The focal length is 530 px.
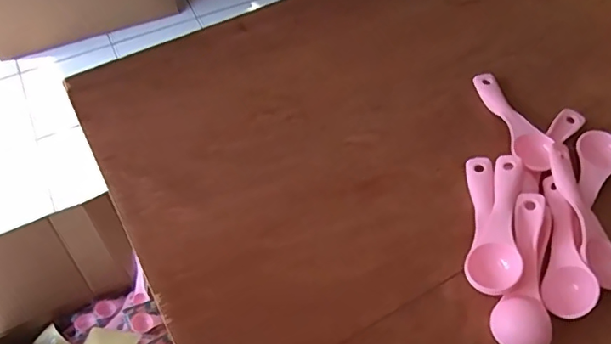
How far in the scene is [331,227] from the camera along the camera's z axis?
0.412 metres

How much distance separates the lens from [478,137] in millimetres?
451

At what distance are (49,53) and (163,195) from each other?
5.831ft

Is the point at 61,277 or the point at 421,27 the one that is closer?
the point at 421,27

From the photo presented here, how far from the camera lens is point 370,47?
0.519 meters

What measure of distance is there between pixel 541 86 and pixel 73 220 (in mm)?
835

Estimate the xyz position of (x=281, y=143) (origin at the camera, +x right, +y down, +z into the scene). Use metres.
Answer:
(-0.021, -0.024, 0.463)

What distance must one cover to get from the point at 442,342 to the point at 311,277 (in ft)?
0.331

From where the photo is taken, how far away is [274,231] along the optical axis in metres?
0.412

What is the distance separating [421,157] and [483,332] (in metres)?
0.151

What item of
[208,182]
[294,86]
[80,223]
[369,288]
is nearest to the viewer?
[369,288]

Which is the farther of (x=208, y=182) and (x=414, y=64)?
(x=414, y=64)

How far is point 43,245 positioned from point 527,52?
0.879 metres

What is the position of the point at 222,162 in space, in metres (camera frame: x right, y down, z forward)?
(-0.070, -0.008, 0.446)

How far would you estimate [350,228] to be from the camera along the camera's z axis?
411 mm

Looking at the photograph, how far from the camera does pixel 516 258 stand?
367 mm

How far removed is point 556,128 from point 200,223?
1.002 feet

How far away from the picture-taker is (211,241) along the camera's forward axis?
401 millimetres

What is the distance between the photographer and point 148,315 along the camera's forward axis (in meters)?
0.999

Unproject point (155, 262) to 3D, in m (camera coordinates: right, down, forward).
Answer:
(-0.110, 0.066, 0.389)

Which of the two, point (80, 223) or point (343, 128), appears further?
point (80, 223)

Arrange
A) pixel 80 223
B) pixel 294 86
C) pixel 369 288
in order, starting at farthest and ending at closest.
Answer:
pixel 80 223 → pixel 294 86 → pixel 369 288

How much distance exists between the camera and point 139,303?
1040mm
